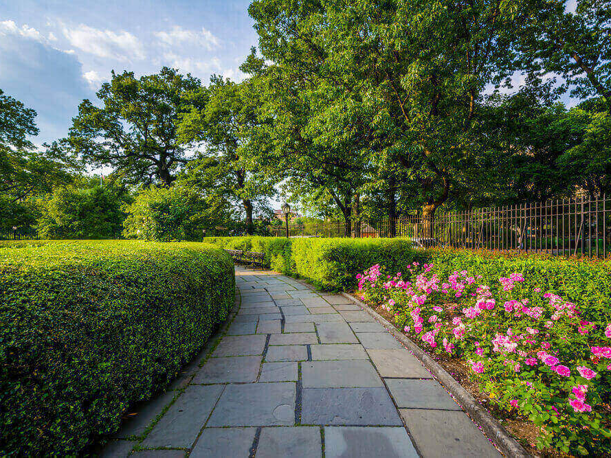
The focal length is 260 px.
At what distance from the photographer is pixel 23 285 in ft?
4.74

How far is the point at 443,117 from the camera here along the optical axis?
10.3 metres

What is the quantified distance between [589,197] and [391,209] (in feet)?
28.0

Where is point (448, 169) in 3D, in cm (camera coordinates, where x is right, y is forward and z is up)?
(557, 1010, 233)

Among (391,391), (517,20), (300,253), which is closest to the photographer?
(391,391)

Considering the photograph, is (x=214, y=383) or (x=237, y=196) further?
(x=237, y=196)

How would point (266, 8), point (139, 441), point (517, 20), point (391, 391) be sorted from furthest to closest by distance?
1. point (266, 8)
2. point (517, 20)
3. point (391, 391)
4. point (139, 441)

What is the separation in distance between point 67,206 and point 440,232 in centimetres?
1694

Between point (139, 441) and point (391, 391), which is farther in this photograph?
point (391, 391)

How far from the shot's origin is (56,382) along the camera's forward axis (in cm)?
134

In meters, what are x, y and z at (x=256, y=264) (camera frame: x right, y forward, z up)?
(-1.93, 10.12, -1.42)

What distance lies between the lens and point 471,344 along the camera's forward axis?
242 centimetres

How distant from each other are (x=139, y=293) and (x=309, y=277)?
4.50m

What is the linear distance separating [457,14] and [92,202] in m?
18.3

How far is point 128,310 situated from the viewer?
1.84 metres

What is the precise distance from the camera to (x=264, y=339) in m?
3.15

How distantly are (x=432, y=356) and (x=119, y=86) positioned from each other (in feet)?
84.4

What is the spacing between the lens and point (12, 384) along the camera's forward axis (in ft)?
3.90

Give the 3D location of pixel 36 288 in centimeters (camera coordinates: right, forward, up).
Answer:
(-157, 147, -35)

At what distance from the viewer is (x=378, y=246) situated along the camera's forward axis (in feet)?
17.8

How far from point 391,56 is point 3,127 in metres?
18.1

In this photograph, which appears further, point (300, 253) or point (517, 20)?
point (517, 20)

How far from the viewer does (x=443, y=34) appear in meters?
7.91
